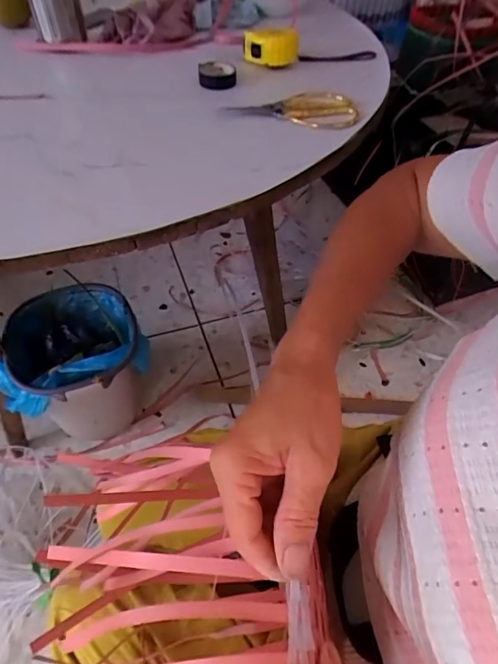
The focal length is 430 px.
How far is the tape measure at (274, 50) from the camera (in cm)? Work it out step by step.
Endpoints: (243, 47), (298, 47)
Real span ≈ 8.1 cm
Span in the image = 298 − 243 = 55 px
Distance from the camera = focal length × real span / span in the image = 430 × 8.1 / 55 = 63.3 cm
